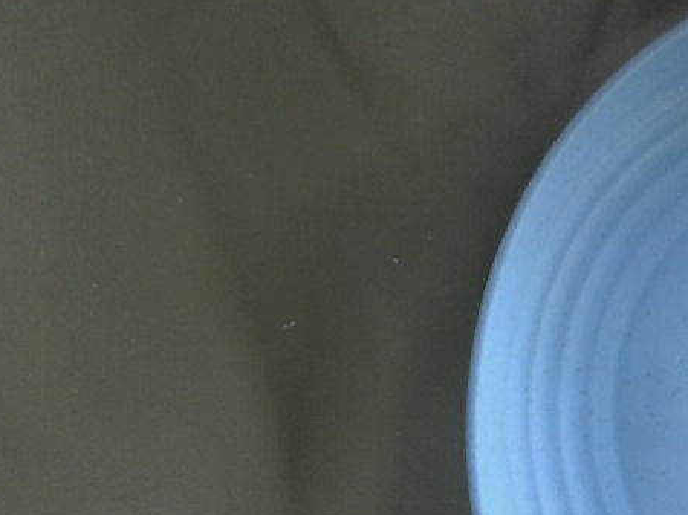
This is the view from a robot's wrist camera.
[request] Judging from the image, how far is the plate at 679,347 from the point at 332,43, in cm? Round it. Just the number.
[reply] 12
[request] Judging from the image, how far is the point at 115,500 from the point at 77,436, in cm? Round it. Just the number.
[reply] 2
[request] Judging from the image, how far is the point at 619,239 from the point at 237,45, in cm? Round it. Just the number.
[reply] 11
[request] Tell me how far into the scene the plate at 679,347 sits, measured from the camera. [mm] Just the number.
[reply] 186
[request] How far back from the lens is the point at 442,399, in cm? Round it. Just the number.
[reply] 18
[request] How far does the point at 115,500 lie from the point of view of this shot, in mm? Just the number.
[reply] 177
